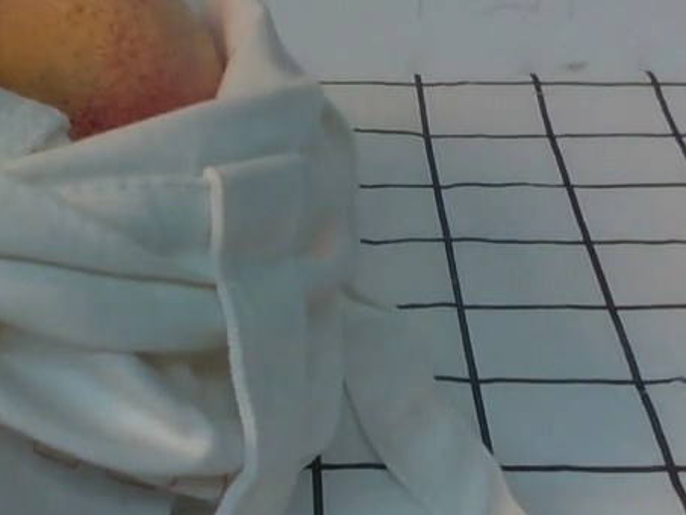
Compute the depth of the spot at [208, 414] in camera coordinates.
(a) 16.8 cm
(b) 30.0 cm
b
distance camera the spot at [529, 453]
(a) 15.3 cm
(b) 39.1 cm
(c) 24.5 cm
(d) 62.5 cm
b
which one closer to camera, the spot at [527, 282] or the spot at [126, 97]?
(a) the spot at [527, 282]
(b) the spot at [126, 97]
b
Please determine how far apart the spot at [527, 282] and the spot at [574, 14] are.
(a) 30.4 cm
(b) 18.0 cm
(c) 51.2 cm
b
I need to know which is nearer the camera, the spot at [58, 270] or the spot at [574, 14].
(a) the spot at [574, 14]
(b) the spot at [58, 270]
b
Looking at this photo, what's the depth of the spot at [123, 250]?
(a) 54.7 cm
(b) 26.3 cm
b
